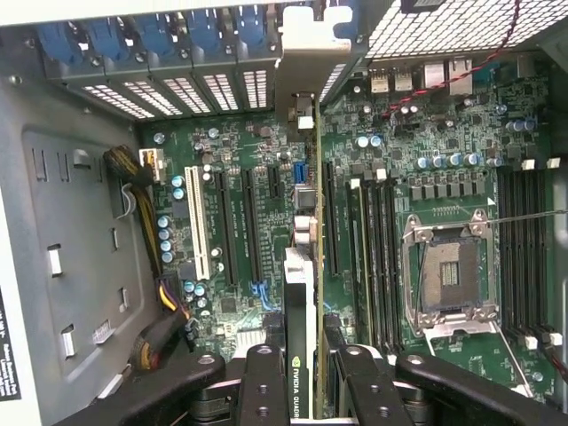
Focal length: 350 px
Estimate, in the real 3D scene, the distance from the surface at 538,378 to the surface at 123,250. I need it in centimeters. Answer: 35.4 centimetres
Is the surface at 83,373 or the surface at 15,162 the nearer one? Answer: the surface at 15,162
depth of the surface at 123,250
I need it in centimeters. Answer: 22.9 centimetres
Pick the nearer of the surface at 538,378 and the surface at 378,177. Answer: the surface at 378,177
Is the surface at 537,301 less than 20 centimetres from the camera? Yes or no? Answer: no
